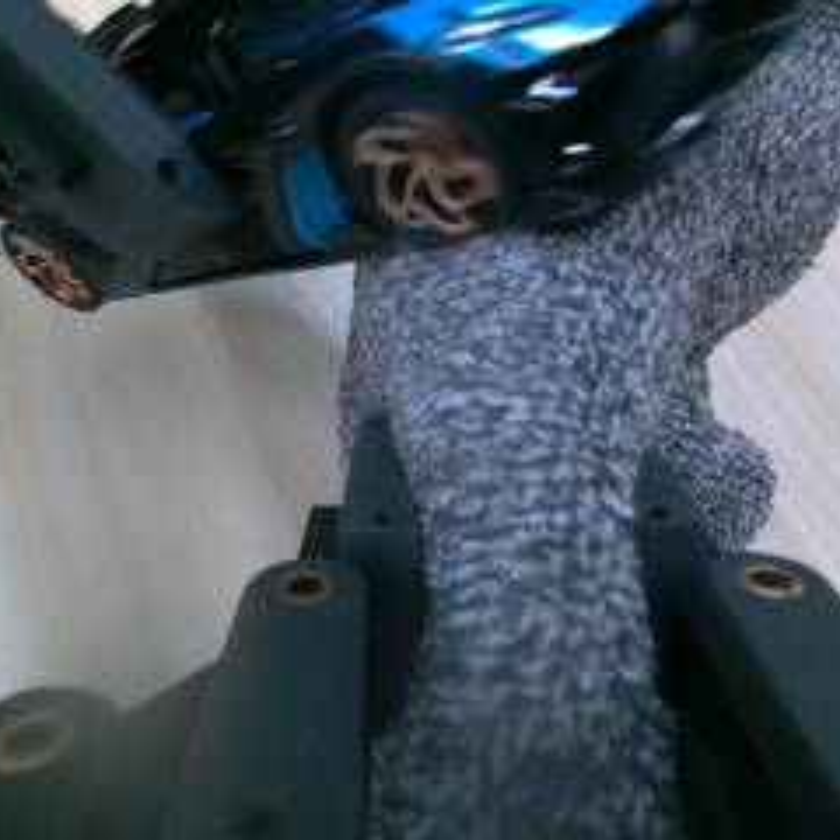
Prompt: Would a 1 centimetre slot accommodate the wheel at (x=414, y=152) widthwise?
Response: no

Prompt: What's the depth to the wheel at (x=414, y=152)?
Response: around 9.0 centimetres

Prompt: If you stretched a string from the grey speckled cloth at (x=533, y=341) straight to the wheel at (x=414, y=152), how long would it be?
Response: around 2.9 centimetres

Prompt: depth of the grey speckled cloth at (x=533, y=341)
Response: around 8.0 centimetres

